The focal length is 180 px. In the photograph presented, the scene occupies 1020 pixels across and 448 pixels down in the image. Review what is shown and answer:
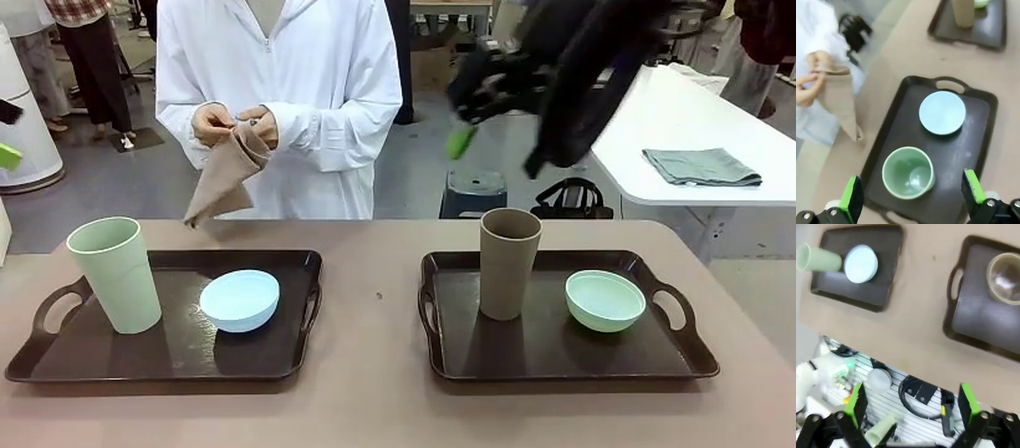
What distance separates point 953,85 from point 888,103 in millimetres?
203

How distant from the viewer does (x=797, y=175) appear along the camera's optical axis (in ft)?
4.970

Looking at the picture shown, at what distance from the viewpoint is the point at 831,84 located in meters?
0.423

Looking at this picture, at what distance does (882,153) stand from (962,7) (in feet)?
1.705

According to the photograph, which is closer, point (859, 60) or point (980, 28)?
point (980, 28)

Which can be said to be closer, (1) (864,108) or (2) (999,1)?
(1) (864,108)

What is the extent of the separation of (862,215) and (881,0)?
279.4cm

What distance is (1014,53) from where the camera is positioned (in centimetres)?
53.4

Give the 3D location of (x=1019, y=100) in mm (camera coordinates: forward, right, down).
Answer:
(467, 322, -35)

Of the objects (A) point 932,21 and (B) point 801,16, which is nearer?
(B) point 801,16

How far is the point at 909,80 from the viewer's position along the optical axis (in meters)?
0.554

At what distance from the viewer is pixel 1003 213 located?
0.276 ft

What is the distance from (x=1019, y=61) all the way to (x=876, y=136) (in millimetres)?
516

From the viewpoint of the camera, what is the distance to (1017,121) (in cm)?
44.5

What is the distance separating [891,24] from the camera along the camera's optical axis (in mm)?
2107

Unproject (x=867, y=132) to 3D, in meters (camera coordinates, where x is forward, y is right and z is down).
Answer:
(0.532, -0.119, 0.061)

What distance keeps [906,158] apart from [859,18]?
2.034 metres

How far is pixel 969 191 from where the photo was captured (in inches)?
4.35

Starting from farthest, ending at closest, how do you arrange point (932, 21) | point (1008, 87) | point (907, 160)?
1. point (932, 21)
2. point (1008, 87)
3. point (907, 160)

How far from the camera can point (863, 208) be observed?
17.23 inches

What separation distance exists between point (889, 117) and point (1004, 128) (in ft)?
1.049

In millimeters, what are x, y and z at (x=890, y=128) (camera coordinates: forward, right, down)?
(517, -50, 47)

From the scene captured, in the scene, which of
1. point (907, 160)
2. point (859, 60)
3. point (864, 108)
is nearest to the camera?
point (907, 160)
